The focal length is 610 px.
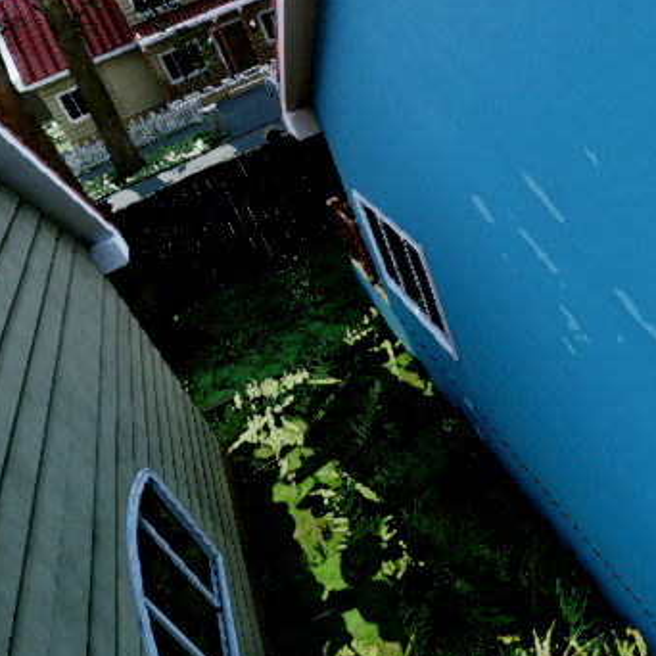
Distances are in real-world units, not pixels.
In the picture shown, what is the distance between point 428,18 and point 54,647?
11.6 ft

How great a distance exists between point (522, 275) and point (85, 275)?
4595mm

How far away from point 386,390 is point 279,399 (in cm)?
195

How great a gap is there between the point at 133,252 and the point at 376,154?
25.3 ft

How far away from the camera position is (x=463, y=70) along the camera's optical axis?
121 inches

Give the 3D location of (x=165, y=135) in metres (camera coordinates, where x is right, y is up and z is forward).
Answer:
(-6.79, 8.29, 26.90)

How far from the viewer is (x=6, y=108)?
8920 millimetres

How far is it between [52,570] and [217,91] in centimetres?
2810

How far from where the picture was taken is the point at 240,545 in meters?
6.94

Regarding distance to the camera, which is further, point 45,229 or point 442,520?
point 442,520

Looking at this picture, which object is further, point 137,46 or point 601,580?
point 137,46

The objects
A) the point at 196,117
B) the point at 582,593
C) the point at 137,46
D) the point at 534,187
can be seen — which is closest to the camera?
the point at 534,187

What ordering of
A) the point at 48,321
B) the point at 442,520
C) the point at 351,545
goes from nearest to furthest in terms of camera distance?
the point at 48,321 → the point at 442,520 → the point at 351,545

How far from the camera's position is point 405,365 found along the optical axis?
30.5ft

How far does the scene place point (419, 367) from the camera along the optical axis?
9.13 m

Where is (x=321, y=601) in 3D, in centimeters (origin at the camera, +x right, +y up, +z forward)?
(-4, -283, 648)

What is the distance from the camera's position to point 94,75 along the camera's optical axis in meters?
22.0

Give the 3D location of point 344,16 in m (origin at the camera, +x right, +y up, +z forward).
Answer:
(0.14, 2.30, 4.48)

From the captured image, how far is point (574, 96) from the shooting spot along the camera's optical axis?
7.46ft

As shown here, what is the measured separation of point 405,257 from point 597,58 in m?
4.43

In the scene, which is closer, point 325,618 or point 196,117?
point 325,618

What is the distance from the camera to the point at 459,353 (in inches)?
241

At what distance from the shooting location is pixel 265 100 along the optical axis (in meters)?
25.8
